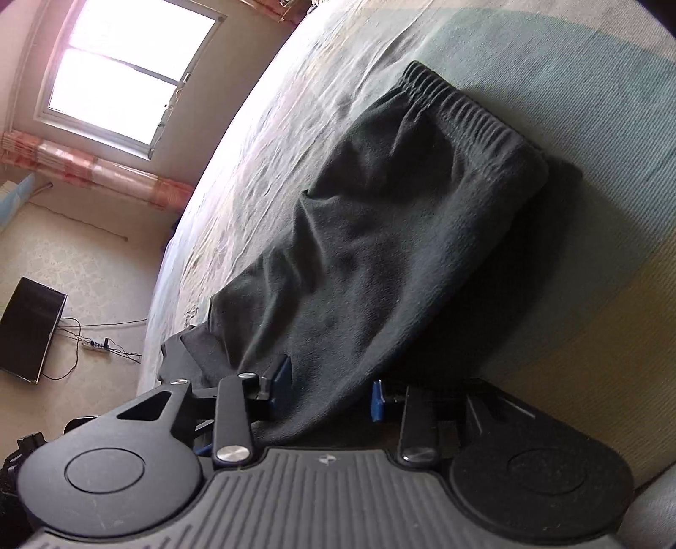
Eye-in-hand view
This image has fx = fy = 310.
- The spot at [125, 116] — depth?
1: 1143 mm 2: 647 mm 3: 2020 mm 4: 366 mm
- 3: 2020 mm
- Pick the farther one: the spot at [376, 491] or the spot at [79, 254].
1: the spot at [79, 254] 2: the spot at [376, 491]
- 1: the spot at [79, 254]
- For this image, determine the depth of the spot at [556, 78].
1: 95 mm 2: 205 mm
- 1: 95 mm
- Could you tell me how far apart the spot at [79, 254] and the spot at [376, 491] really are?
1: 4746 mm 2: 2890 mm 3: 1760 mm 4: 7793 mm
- 2: 2890 mm
